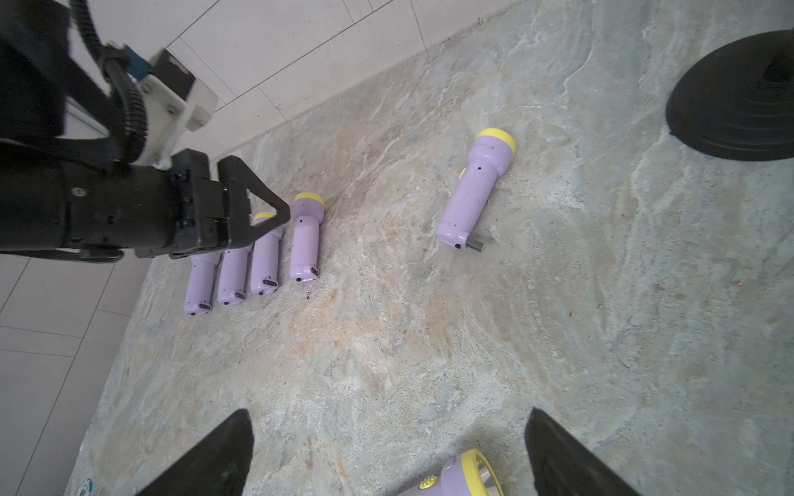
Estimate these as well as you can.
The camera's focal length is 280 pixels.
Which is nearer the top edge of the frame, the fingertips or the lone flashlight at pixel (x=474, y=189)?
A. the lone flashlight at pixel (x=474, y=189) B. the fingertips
A
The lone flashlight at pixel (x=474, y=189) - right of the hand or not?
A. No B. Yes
B
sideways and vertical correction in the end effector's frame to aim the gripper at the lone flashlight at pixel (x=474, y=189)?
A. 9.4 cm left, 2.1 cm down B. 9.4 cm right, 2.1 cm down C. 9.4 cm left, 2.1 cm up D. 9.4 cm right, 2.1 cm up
D
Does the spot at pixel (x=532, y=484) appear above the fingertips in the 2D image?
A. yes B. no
B
